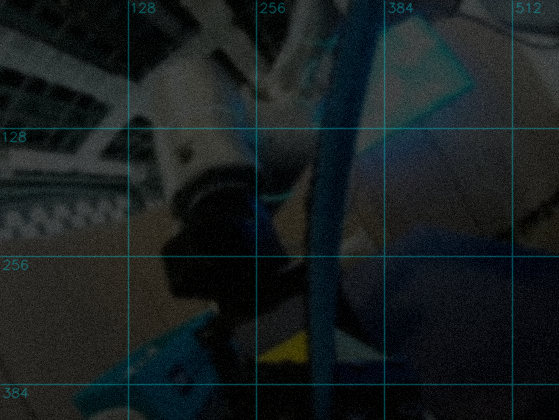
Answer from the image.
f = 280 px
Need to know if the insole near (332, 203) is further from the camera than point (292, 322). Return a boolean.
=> false
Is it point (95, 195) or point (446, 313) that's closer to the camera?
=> From the camera's viewpoint, the closer of point (95, 195) and point (446, 313) is point (446, 313).
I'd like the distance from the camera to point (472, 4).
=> From the lens, point (472, 4) is about 1943 mm away.
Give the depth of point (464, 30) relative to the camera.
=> The scene depth at point (464, 30) is 1694 mm.
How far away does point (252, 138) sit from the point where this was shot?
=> The depth of point (252, 138) is 312 mm.
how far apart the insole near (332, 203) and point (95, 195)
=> The straight-line distance between the insole near (332, 203) and point (95, 195) is 7201 mm.
